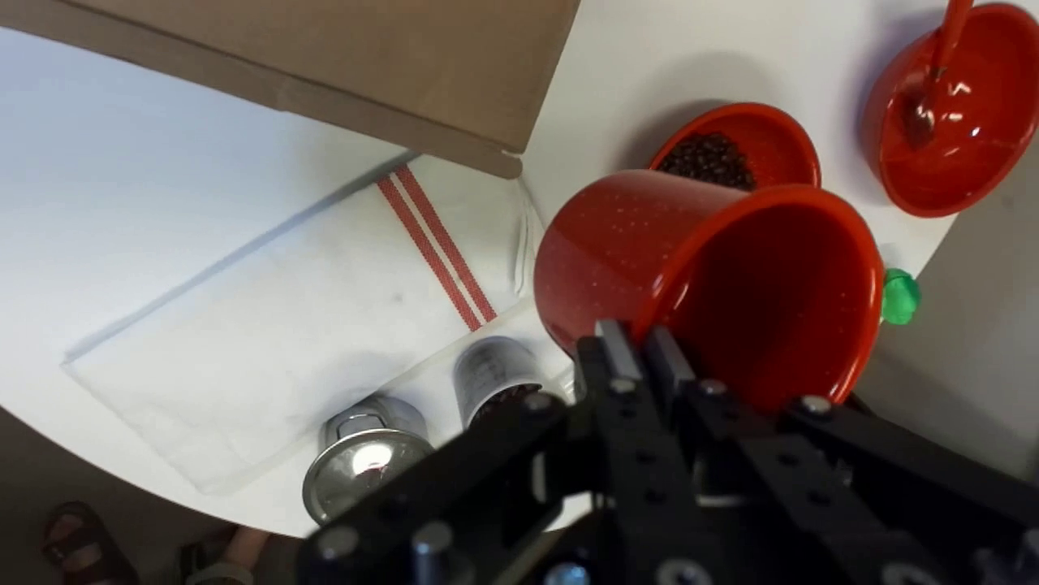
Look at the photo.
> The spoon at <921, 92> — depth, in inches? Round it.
19
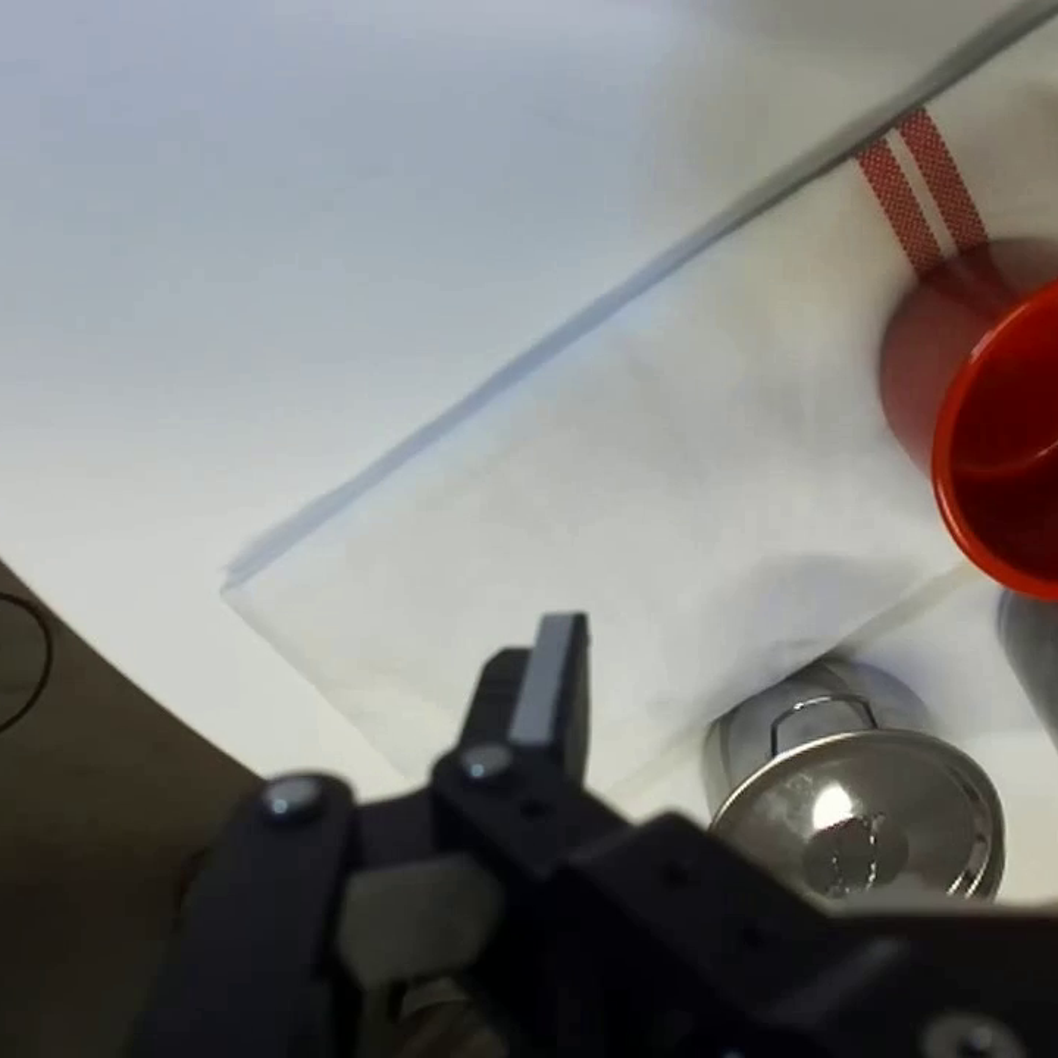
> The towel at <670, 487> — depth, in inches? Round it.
14
